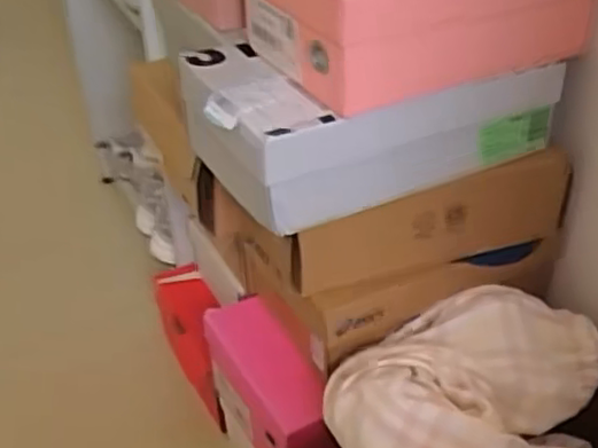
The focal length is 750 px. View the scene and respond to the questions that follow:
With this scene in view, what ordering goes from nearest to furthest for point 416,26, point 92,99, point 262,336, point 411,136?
point 416,26 → point 411,136 → point 262,336 → point 92,99

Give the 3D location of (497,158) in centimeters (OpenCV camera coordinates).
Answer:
(19.7, -6.5, 72.5)

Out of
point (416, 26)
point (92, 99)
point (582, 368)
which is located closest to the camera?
point (416, 26)

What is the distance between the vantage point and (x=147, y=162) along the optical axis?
136.7 cm

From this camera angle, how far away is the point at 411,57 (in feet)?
1.97

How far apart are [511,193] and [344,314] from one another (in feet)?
0.69

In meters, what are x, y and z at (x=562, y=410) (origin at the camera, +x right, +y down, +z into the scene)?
(0.252, 0.180, 0.687)

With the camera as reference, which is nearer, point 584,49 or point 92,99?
point 584,49

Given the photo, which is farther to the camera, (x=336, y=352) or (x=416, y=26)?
(x=336, y=352)

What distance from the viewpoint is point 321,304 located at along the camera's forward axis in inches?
28.35

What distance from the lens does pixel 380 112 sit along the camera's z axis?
2.005 ft

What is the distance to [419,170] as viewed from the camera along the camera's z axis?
2.231ft

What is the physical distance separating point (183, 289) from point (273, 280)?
0.35 meters

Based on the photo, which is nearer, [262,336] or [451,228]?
[451,228]

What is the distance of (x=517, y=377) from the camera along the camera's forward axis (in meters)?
0.68

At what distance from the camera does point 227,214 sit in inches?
32.62

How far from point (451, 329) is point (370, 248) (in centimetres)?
11.3

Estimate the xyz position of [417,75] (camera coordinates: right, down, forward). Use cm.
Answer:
(9.9, -12.4, 61.9)

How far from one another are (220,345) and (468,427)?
35.9 cm

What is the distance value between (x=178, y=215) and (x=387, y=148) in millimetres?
619

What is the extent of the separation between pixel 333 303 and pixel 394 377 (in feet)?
0.36

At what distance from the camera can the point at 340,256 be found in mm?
710

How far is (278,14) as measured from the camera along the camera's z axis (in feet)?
2.09
